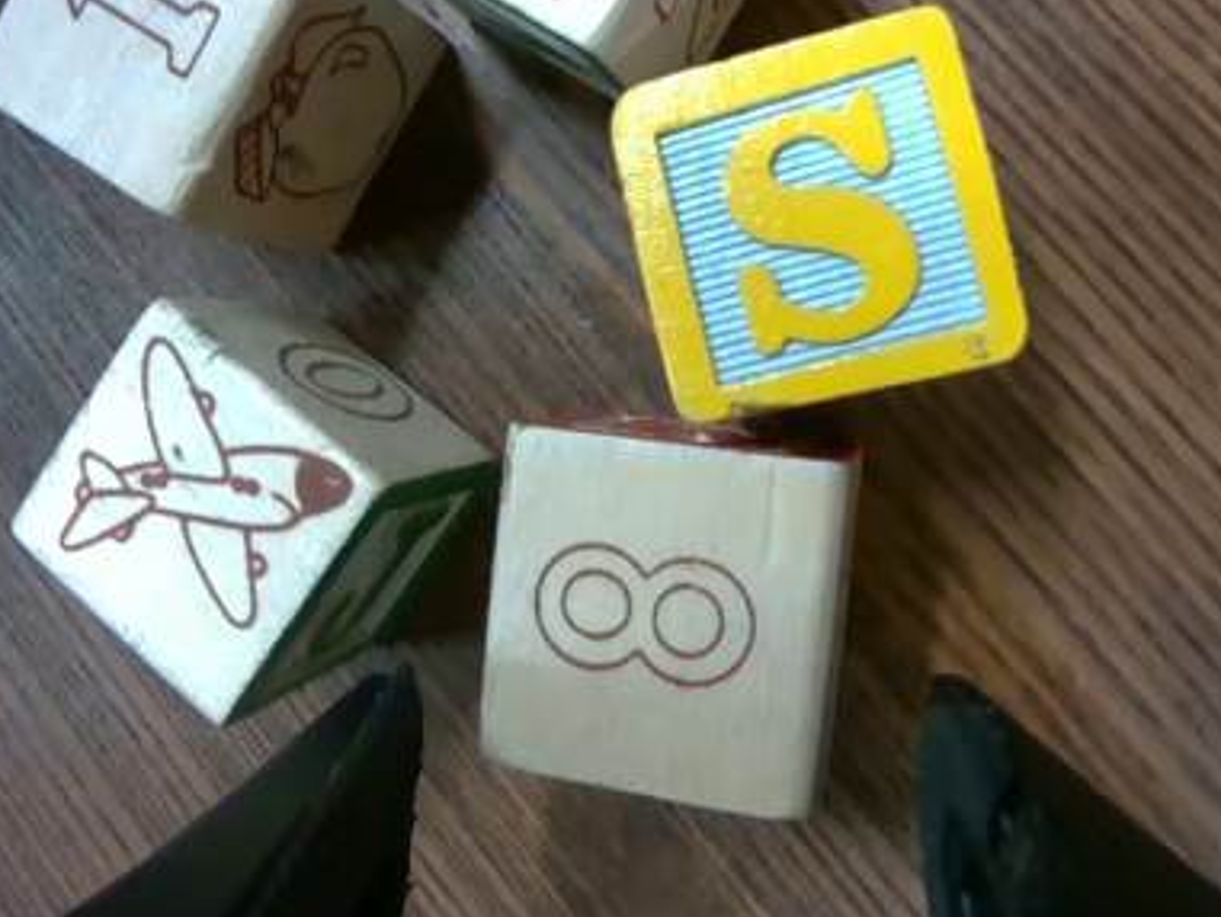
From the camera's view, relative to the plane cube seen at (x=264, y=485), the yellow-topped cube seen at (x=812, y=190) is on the right.
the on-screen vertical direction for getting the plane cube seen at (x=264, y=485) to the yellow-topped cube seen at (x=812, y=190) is up
